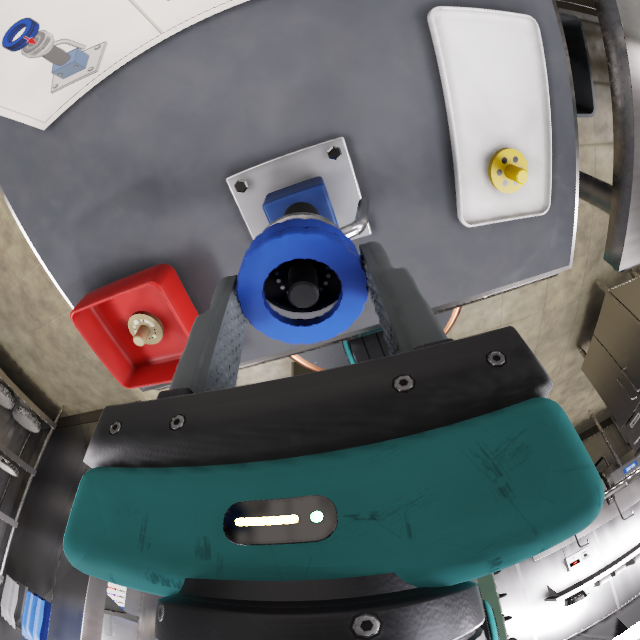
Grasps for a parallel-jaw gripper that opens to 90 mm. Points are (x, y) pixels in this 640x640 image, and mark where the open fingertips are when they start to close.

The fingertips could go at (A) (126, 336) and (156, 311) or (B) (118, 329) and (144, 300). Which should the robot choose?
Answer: A

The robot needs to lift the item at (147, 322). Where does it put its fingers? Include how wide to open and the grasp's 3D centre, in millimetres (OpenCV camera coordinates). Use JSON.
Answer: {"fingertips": [[121, 313], [169, 343]], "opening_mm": 64, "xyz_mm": [-190, 10, 306]}

